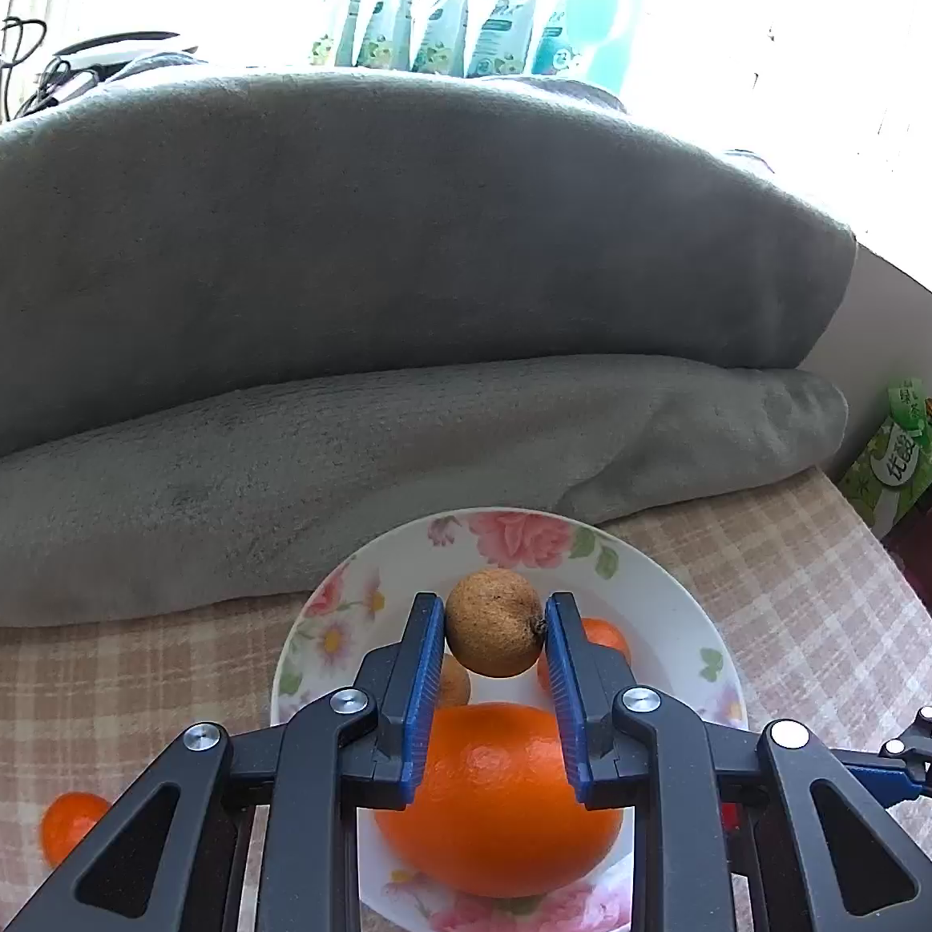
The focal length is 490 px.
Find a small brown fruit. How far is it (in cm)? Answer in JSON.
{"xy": [494, 622], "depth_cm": 11.3}
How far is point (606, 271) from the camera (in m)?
0.216
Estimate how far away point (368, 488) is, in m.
0.204
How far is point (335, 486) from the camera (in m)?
0.194
